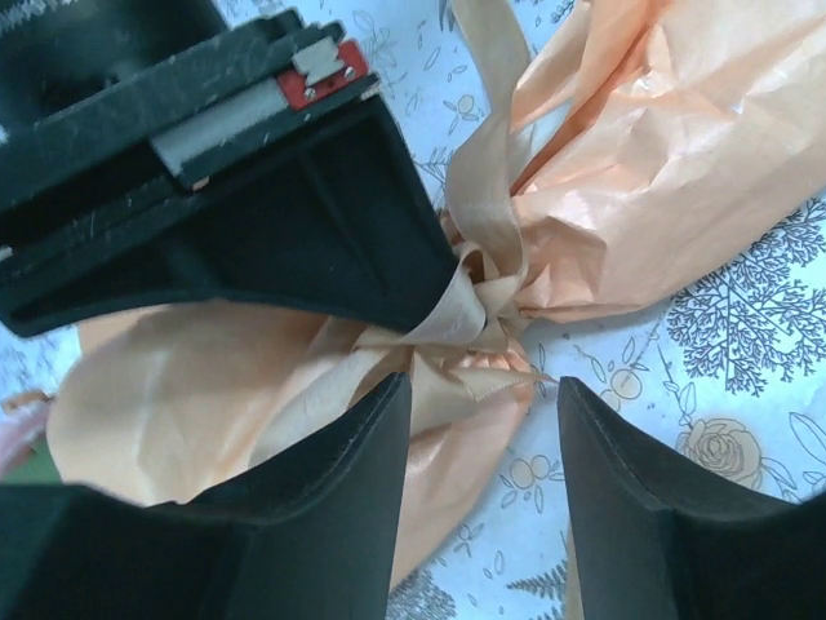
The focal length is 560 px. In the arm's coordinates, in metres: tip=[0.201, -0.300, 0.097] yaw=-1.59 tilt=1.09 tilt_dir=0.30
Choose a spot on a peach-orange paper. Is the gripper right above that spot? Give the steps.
Peach-orange paper: at (731, 96)
Spot straight below the gripper: (601, 386)
Error right in the image: about 0.060 m
Error up in the image: about 0.082 m
Image right, in the arm's axes = (cos(yaw), sin(yaw)) = (cos(-1.59), sin(-1.59)) = (-0.019, -1.000)
Image up, in the arm's axes = (-sin(yaw), cos(yaw)) = (1.000, -0.019)
Move = error right * image right + error up * image up = 0.060 * (-0.019, -1.000) + 0.082 * (1.000, -0.019) = (0.081, -0.062) m
Goal = tip + move = (0.201, -0.300) + (0.081, -0.062) = (0.282, -0.362) m
Length of the move = sqrt(0.081^2 + (-0.062)^2) = 0.102 m
Lined up (within 0.02 m)? 0.102 >= 0.02, so no
